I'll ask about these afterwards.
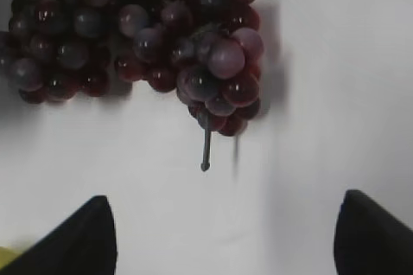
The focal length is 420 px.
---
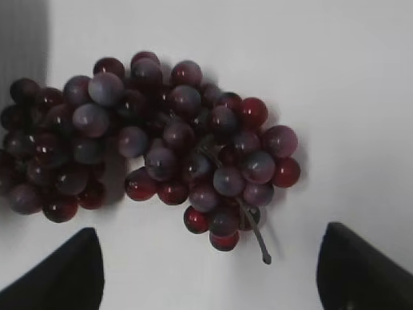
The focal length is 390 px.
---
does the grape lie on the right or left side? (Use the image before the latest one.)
left

